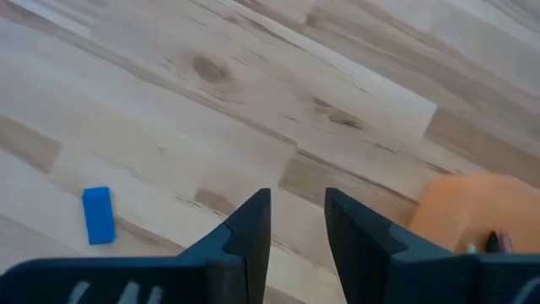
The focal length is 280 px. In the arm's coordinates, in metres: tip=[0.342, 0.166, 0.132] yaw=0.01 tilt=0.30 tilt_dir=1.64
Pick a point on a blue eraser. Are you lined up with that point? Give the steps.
Blue eraser: pixel (96, 195)
Going straight down, the gripper lands at: (290, 164)
Offset right in the picture ≈ -0.172 m
Offset up in the picture ≈ -0.027 m
Picture right, in the arm's axes = (cos(yaw), sin(yaw)) = (cos(0.01), sin(0.01)) = (1.000, 0.010)
Picture up, in the arm's axes = (-sin(yaw), cos(yaw)) = (-0.010, 1.000)
Move = offset right × picture right + offset up × picture up = -0.172 × (1.000, 0.010) + (-0.027) × (-0.010, 1.000) = (-0.172, -0.029) m
Target = tip + move = (0.342, 0.166) + (-0.172, -0.029) = (0.170, 0.137) m
Length of the move = √((-0.172)² + (-0.029)²) = 0.174 m
Lined up (within 0.02 m)? 0.174 ≥ 0.02, so no
